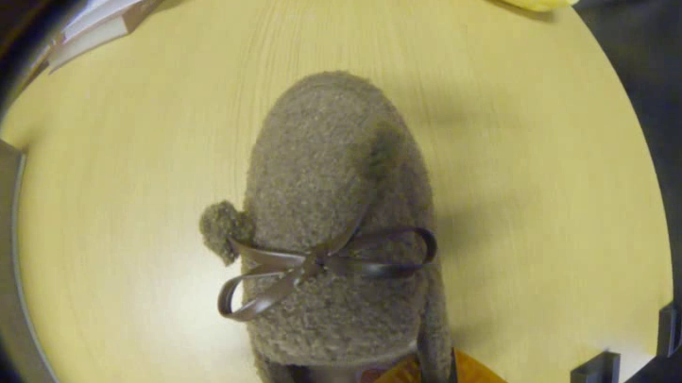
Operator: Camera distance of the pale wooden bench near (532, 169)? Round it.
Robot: roughly 0.20 meters
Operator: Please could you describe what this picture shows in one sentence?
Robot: A fuzzy brown slipper with a dark ribbon bow and pom-poms lies on a pale wooden table, with a few other items partly visible around the edges.
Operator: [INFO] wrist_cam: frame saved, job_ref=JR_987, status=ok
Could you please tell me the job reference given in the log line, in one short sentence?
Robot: The job reference is JR_987.
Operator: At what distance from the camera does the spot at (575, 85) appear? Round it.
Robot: roughly 0.25 meters
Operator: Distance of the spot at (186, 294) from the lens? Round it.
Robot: roughly 0.16 meters
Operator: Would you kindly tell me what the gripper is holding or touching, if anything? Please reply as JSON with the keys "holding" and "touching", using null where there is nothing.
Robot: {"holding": null, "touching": null}
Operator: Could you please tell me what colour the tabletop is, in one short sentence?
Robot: The tabletop is a pale yellowish wood colour.
